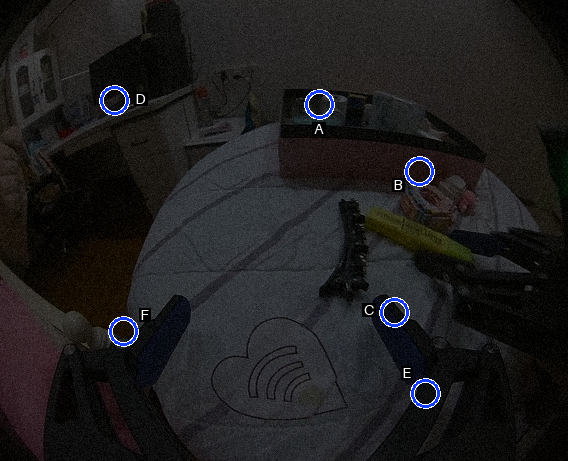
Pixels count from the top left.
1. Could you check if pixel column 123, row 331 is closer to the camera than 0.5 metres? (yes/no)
no
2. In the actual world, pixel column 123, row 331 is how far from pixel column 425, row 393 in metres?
1.115
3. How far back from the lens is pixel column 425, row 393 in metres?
0.040
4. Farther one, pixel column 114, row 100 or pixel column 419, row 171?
pixel column 114, row 100
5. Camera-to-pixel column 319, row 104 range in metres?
0.357
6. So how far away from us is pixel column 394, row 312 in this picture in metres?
0.085
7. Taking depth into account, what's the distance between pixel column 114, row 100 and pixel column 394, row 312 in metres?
1.856
